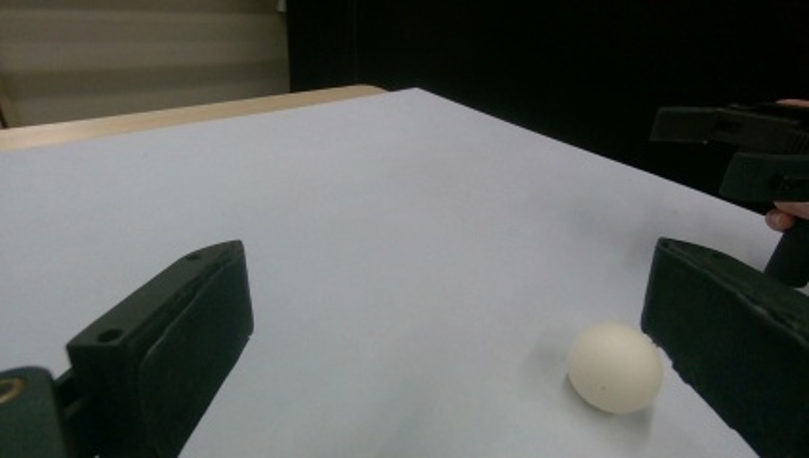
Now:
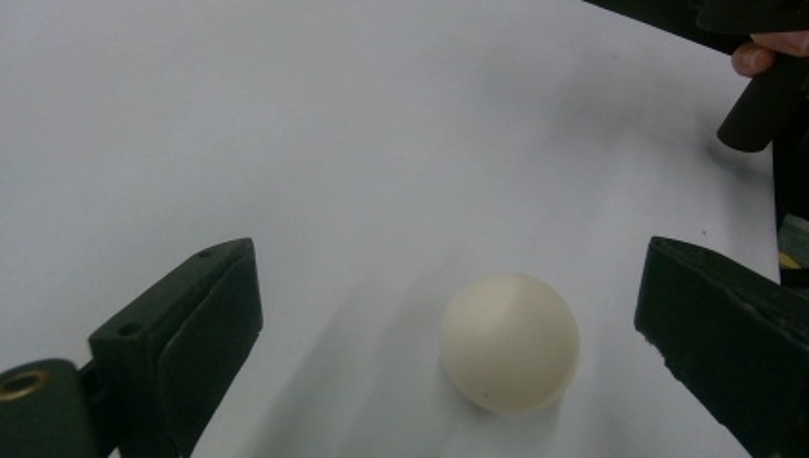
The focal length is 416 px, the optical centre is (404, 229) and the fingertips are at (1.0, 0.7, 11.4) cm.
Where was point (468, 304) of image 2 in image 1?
[589, 338]
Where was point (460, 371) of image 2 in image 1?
[583, 371]
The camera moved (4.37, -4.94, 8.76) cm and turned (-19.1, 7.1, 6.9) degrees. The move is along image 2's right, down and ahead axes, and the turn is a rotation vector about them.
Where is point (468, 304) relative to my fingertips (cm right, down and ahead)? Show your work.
In image 1: (589, 338)
Lens distortion: small
With the camera's turn undone = (589, 338) rotated by (19.1, -7.1, -6.9) degrees = (530, 177)
Disparity in y = 177 - 304 = -127 px
Pixels from centre = 177 - 229 = -52 px
Depth = (focal length * move down - pixels from centre * move ahead) / disparity = (416 * (-4.94) - (-52) * 8.76) / (-127) = (-2055.04 - (-455.52)) / (-127) = -1599.52 / (-127) = 12.6 cm
Right of the camera = (x - centre x) * depth / focal length = (468 - 404) * 12.6 / 416 = 1.9 cm
Down from the camera = (y - centre y) * depth / focal length = (304 - 229) * 12.6 / 416 = 2.3 cm
Offset = (right, down, depth) - fingertips = (1.9, 2.3, 12.6) - (1.0, 0.7, 11.4) = (0.9, 1.6, 1.2) cm
If I closed now, would that point be between the fingertips? no
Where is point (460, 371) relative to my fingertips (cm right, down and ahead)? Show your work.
In image 1: (583, 371)
Lens distortion: small
With the camera's turn undone = (583, 371) rotated by (19.1, -7.1, -6.9) degrees = (524, 207)
Disparity in y = 207 - 371 = -164 px
Pixels from centre = 207 - 229 = -22 px
Depth = (focal length * move down - pixels from centre * move ahead) / disparity = (416 * (-4.94) - (-22) * 8.76) / (-164) = (-2055.04 - (-192.72)) / (-164) = -1862.32 / (-164) = 11.4 cm
Right of the camera = (x - centre x) * depth / focal length = (460 - 404) * 11.4 / 416 = 1.5 cm
Down from the camera = (y - centre y) * depth / focal length = (371 - 229) * 11.4 / 416 = 3.9 cm
Offset = (right, down, depth) - fingertips = (1.5, 3.9, 11.4) - (1.0, 0.7, 11.4) = (0.5, 3.2, 0.0) cm
If I closed now, would that point be between the fingertips? no
